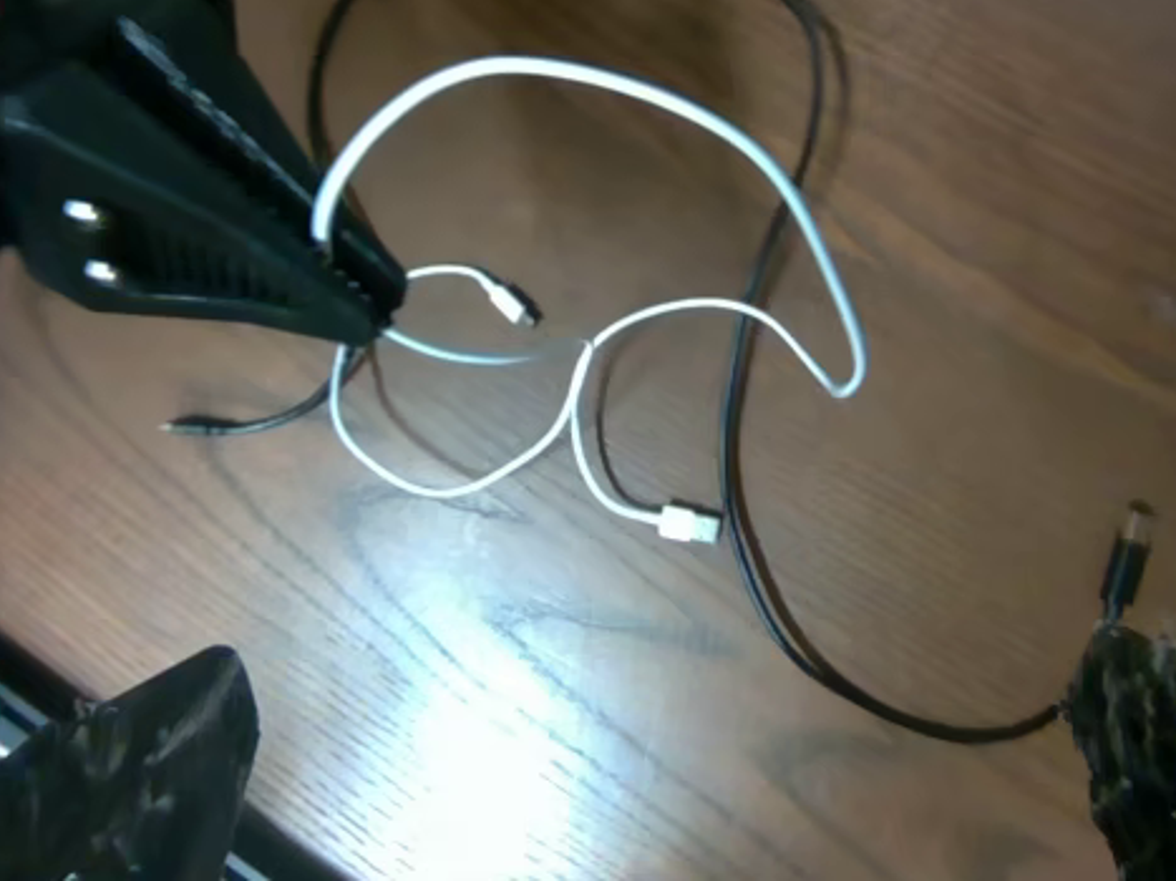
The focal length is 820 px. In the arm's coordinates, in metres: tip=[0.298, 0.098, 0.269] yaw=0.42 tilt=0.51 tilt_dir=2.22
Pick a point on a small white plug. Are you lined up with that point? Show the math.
Small white plug: pixel (686, 527)
Spot straight below the gripper: (720, 540)
Gap right in the picture ≈ -0.016 m
Gap up in the picture ≈ 0.007 m
Picture right, in the arm's axes = (cos(yaw), sin(yaw)) = (cos(0.42), sin(0.42)) = (0.913, 0.408)
Picture up, in the arm's axes = (-sin(yaw), cos(yaw)) = (-0.408, 0.913)
Move = gap right × picture right + gap up × picture up = -0.016 × (0.913, 0.408) + 0.007 × (-0.408, 0.913) = (-0.017, 0.000) m
New position = tip + move = (0.298, 0.098) + (-0.017, 0.000) = (0.281, 0.098) m
Distance to move = √((-0.017)² + 0.000²) = 0.017 m
Lined up (within 0.02 m)? 0.017 < 0.02, so yes
